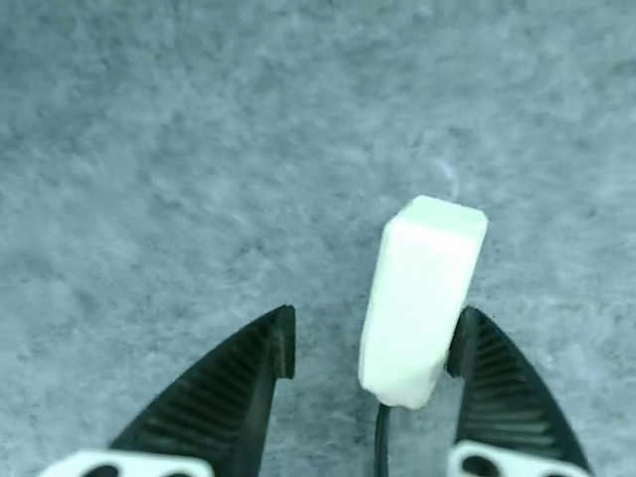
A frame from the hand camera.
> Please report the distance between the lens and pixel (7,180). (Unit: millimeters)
129 mm
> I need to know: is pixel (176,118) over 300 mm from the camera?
no
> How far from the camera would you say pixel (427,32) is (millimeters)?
109 mm
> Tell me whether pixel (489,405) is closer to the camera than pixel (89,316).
yes
